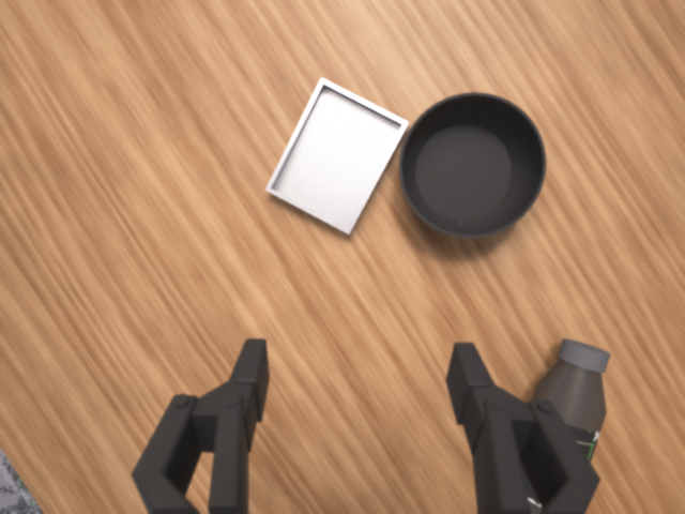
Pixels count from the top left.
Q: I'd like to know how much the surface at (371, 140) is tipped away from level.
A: 0 deg
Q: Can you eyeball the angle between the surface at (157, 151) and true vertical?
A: 90 deg
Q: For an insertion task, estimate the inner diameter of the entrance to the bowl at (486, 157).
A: 9.3 cm
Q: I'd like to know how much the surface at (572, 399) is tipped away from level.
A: 31 deg
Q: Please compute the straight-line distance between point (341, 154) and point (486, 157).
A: 10.7 cm
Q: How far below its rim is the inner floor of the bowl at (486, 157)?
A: 2.9 cm
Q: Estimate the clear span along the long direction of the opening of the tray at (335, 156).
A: 8.7 cm
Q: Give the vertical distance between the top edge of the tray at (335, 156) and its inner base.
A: 1.0 cm
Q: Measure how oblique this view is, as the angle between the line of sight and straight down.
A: 6 deg
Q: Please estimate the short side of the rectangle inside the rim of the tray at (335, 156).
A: 6.6 cm
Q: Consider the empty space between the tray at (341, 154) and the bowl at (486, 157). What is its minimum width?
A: 0.9 cm
